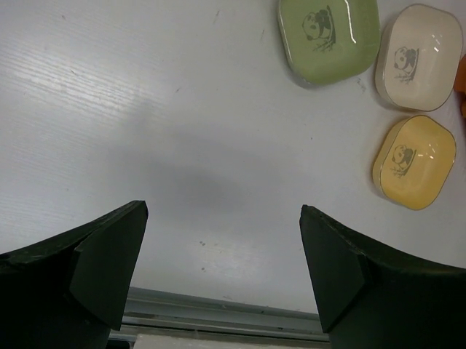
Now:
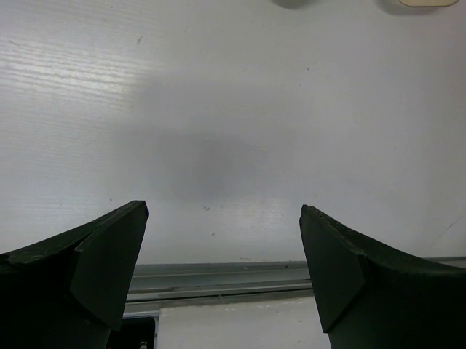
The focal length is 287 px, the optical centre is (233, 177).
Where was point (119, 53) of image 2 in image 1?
[159, 96]
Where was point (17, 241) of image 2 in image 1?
[20, 243]
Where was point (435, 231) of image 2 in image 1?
hidden
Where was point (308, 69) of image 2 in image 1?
[311, 138]
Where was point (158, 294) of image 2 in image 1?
[137, 319]
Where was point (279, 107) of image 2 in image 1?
[282, 165]
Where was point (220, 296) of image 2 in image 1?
[195, 331]
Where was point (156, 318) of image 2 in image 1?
[131, 343]
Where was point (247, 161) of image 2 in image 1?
[246, 207]
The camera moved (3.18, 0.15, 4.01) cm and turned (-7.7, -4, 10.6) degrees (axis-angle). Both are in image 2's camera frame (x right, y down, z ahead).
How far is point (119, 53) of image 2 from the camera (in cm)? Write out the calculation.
Match in image 1: (159, 96)
Lens distortion: small
With the camera's turn undone = (159, 96) rotated by (7.7, 4, -10.6) degrees = (160, 68)
Shift in x = 160 - 119 = 41 px
Pixels from centre = 160 - 233 = -73 px
Depth = (focal length · move right - pixels from centre · move ahead) / shift = (287 · 3.18 - (-73) · 4.01) / 41 = (912.66 - (-292.73)) / 41 = 1205.39 / 41 = 29.4 cm
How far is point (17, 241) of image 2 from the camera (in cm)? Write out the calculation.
Match in image 1: (20, 243)
Lens distortion: small
With the camera's turn undone = (20, 243) rotated by (7.7, 4, -10.6) degrees = (66, 235)
Shift in x = 66 - 17 = 49 px
Pixels from centre = 66 - 233 = -167 px
Depth = (focal length · move right - pixels from centre · move ahead) / shift = (287 · 3.18 - (-167) · 4.01) / 49 = (912.66 - (-669.67)) / 49 = 1582.33 / 49 = 32.3 cm
